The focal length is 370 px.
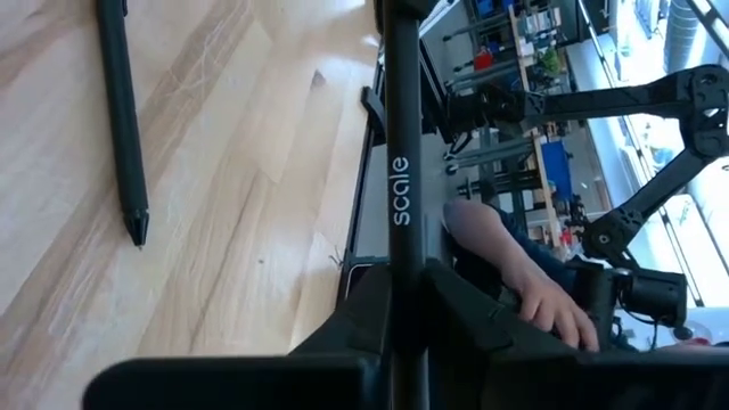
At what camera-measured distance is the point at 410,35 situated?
3.62 inches

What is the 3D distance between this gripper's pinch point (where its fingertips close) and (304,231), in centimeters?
16.0

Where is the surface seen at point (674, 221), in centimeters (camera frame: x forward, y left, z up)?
(340.2, -286.7, -11.7)

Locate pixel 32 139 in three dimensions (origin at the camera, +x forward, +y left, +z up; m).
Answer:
(0.128, 0.117, 0.024)

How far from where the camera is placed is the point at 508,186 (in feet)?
12.376

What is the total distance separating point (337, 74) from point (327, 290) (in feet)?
0.661

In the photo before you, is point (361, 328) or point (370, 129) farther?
point (370, 129)

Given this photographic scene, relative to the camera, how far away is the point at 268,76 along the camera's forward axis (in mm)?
252

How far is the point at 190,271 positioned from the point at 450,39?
5.096 metres

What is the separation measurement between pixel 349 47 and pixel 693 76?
1.617 feet

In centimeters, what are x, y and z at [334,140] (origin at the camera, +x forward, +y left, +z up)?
(32.1, 2.9, 5.9)

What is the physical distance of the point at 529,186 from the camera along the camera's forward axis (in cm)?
364.6

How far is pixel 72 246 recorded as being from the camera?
13.3 cm

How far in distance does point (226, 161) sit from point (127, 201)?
0.210 ft

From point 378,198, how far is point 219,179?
0.673ft

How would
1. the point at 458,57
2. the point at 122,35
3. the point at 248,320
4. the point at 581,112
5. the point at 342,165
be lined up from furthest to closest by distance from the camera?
1. the point at 458,57
2. the point at 581,112
3. the point at 342,165
4. the point at 248,320
5. the point at 122,35

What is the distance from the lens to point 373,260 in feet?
0.968

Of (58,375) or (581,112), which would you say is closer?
(58,375)

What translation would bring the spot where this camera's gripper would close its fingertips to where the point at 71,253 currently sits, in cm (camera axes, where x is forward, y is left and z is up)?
(2.2, 11.7, 0.3)

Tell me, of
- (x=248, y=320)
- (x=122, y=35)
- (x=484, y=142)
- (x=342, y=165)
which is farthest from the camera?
(x=484, y=142)

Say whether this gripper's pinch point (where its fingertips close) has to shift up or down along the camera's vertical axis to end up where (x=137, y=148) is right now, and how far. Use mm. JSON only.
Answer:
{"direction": "up", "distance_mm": 45}

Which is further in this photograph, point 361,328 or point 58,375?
point 58,375

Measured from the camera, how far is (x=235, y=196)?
8.15 inches

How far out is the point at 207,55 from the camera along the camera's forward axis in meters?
0.206

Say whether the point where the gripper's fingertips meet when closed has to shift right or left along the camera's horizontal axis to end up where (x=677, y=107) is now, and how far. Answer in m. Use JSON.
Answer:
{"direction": "right", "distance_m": 0.440}

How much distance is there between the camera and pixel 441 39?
169.23 inches

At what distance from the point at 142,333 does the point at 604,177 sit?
4054mm
